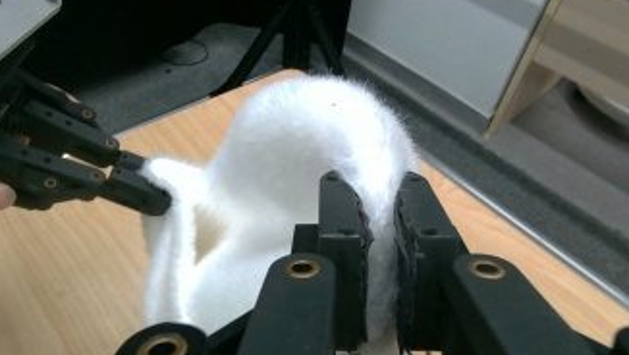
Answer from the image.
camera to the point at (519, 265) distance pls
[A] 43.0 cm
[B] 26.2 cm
[A]
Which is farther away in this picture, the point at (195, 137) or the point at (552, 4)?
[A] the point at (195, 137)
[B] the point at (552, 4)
[B]
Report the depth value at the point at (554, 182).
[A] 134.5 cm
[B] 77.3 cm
[A]
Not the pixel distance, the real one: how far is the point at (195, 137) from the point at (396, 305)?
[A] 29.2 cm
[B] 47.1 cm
[B]
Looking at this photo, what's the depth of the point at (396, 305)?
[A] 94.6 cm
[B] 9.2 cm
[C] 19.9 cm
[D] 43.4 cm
[B]
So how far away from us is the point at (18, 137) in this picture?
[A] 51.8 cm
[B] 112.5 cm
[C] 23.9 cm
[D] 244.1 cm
[C]
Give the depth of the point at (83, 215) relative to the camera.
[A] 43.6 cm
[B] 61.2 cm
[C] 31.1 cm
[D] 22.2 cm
[A]
